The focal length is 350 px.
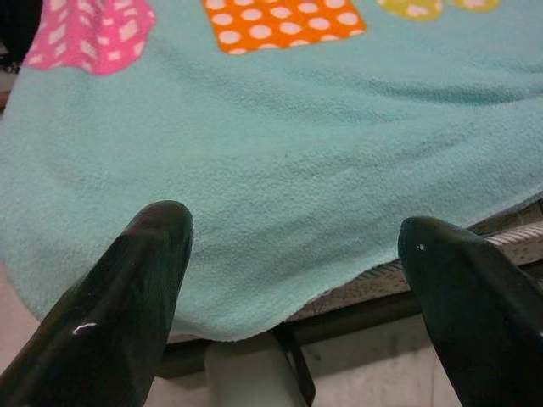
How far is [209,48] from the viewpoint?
0.965 feet

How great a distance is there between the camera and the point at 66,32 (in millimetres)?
281

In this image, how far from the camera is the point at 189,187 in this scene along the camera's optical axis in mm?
216

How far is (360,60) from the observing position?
0.29 m

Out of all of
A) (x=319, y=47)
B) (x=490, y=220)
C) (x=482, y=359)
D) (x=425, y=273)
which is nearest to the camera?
(x=482, y=359)

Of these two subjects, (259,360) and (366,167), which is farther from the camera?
(259,360)

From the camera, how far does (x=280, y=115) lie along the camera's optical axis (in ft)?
0.83

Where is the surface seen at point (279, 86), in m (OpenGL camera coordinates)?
(0.003, 0.091, -0.271)

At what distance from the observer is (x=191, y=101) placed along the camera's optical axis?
25.9cm

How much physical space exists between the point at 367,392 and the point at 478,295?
0.58 m

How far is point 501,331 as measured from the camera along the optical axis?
61 mm

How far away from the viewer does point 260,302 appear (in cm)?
23.4

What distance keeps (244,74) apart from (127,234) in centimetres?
23.0

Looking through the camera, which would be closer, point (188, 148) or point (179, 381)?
point (188, 148)

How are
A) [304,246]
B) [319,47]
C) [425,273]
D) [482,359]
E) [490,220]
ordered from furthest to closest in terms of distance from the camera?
[319,47] > [490,220] > [304,246] > [425,273] > [482,359]

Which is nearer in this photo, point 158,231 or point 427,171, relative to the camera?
point 158,231

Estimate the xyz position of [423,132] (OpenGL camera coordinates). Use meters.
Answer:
(0.104, 0.049, -0.241)

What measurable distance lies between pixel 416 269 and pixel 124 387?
0.241 feet

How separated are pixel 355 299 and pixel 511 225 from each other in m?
0.17

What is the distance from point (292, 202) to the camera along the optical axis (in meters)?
0.21

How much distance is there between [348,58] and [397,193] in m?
0.14

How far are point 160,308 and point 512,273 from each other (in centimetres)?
7.4

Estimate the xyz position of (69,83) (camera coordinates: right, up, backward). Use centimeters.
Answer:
(-15.4, 8.9, -25.6)
